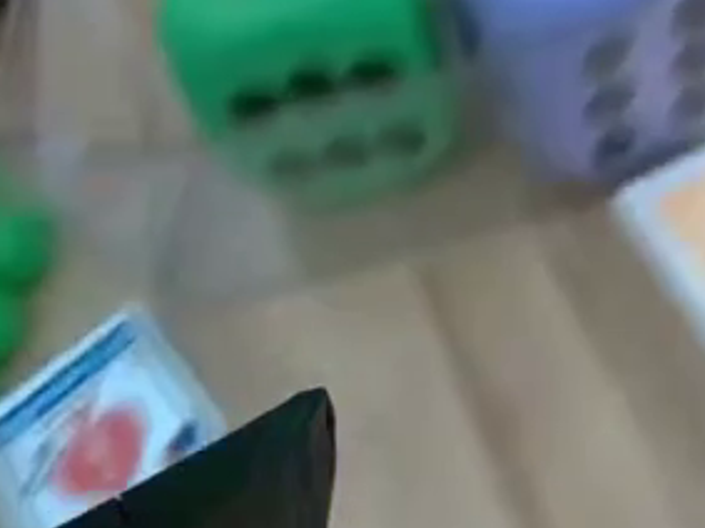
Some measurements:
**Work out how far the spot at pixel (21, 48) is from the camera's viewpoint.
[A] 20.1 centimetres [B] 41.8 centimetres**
B

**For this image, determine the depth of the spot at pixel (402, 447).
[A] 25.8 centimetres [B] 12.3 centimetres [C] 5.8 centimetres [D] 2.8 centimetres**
A

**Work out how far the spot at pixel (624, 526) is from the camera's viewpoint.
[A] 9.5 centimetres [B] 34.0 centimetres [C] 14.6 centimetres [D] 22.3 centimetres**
D

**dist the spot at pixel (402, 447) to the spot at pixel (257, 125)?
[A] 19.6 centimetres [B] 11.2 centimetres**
B

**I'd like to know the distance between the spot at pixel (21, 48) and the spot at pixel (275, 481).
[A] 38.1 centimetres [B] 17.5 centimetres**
A

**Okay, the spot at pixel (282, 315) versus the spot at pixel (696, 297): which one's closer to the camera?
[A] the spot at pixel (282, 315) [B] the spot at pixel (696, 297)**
B

